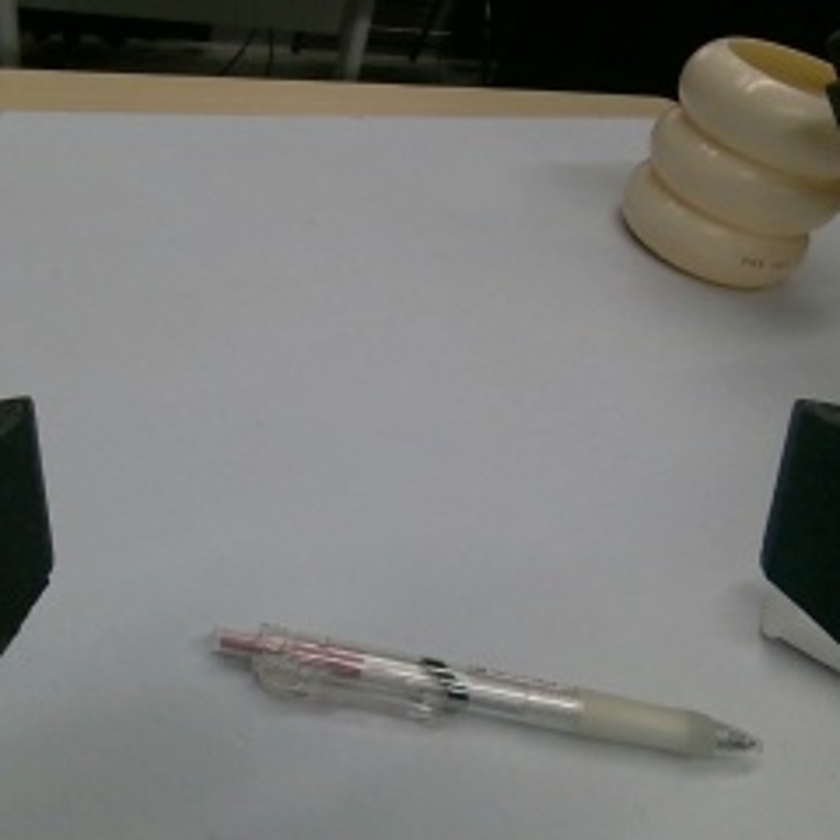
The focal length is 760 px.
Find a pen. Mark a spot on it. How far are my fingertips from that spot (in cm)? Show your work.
Where the fingertips would meet: at (425, 433), depth ≈ 11.2 cm
Pen: at (309, 666), depth ≈ 19.1 cm
Ahead = object depth − fingertip depth = 19.1 − 11.2 = 7.9 cm
Right of the fingertips ≈ -2.2 cm
Down from the fingertips ≈ 6.0 cm
Straight-line distance = √(ahead² + right² + down²) = √(7.9² + (-2.2)² + 6.0²) = 10.2 cm
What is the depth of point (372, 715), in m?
0.192
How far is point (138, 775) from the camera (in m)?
0.170
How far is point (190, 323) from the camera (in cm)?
28.8
